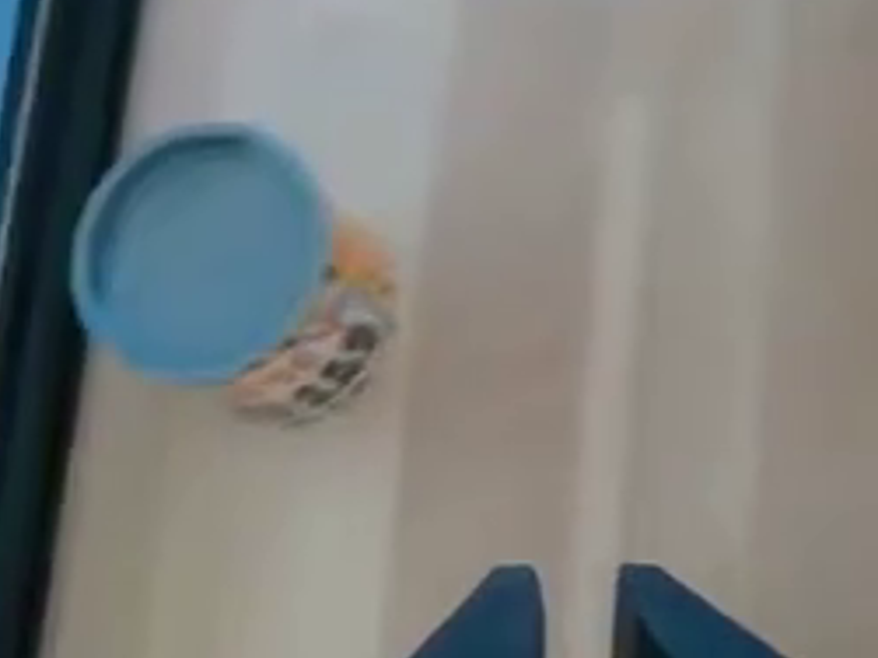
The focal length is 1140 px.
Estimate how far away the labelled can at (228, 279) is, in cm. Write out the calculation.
Actual size ≈ 8.4 cm
Endpoints: (116, 167), (348, 399)
Size in pixels = √((348 - 116)² + (399 - 167)²) = 328 px
Distance from the camera = focal length · actual size / size in pixels = 1140 · 8.4 / 328 = 29.2 cm
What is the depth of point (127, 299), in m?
0.276
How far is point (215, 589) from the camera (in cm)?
31.3
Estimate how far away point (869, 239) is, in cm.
29.1
